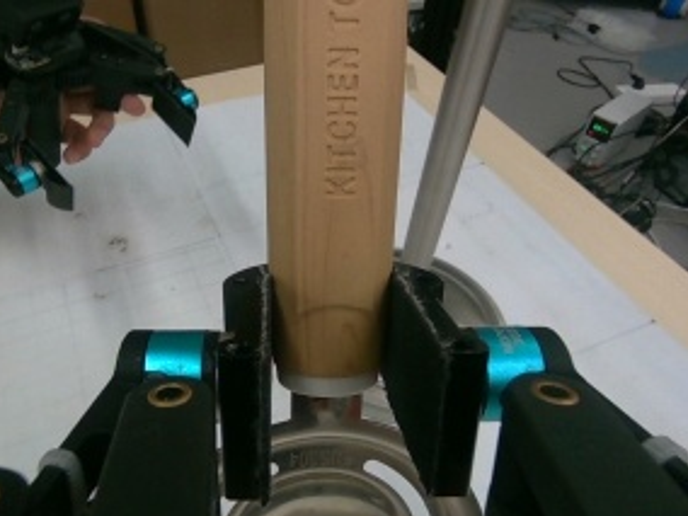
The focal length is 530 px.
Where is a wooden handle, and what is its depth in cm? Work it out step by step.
Pixel: (335, 39)
Edges: (270, 198), (396, 198)
Size in pixels = 396 - 270 = 126 px
Physical size ~ 2.2 cm
Distance from the camera = focal length * physical size / size in pixels = 530 * 2.2 / 126 = 9.3 cm
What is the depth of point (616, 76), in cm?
187.9
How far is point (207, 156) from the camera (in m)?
0.50
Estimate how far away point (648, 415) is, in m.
0.32
